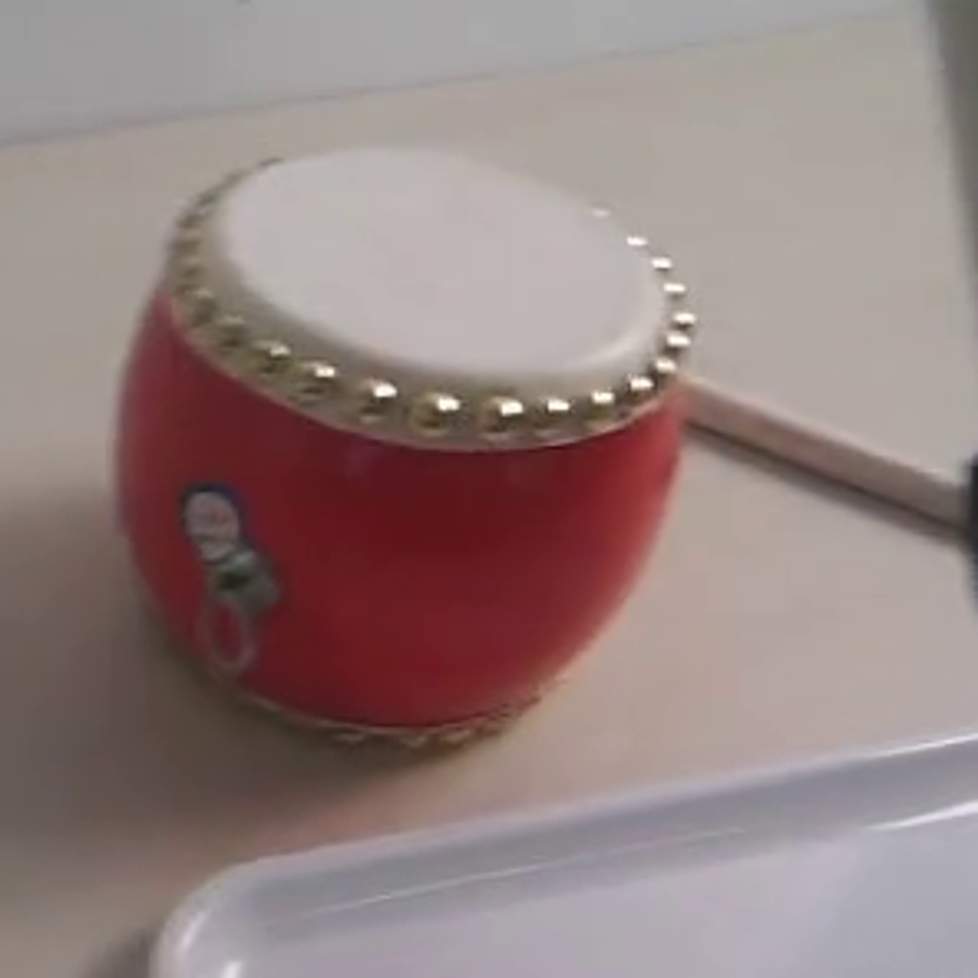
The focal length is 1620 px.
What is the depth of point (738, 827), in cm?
40.0
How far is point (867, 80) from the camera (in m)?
0.806
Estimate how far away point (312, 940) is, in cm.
35.2
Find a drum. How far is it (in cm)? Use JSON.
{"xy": [398, 444], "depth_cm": 33.9}
